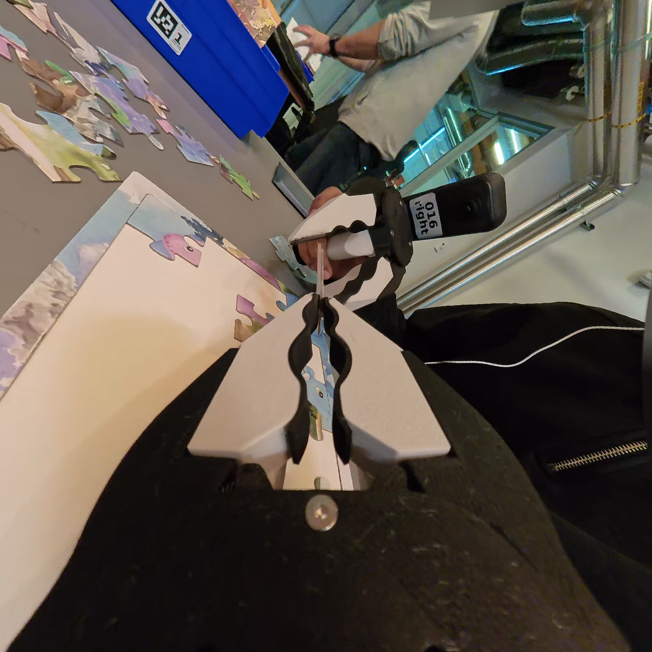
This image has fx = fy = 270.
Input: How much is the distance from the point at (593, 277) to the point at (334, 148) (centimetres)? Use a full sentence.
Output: Between the point at (593, 277) and the point at (334, 148), the distance is 251.1 centimetres.
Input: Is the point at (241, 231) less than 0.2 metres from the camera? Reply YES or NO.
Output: NO
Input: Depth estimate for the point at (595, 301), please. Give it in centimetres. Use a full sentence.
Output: The depth of the point at (595, 301) is 223.5 centimetres.
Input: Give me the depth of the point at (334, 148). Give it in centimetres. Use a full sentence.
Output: The point at (334, 148) has a depth from the camera of 127.8 centimetres.
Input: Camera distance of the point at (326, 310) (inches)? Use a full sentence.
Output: The camera sees the point at (326, 310) at a depth of 4.9 inches.
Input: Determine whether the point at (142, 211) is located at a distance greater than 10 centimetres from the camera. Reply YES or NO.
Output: YES
